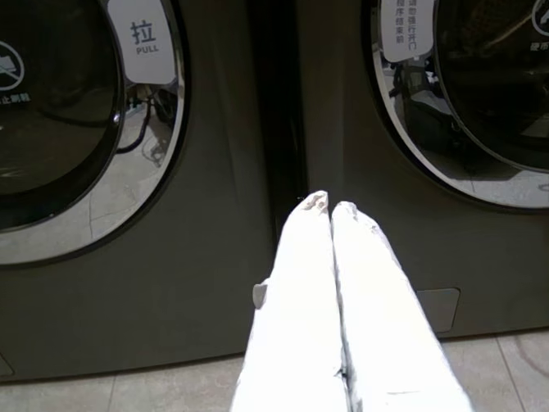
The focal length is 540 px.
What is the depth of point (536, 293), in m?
0.836
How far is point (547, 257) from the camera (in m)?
0.783
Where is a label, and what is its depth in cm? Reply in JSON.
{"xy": [136, 7], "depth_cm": 52.3}
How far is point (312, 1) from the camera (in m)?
0.537
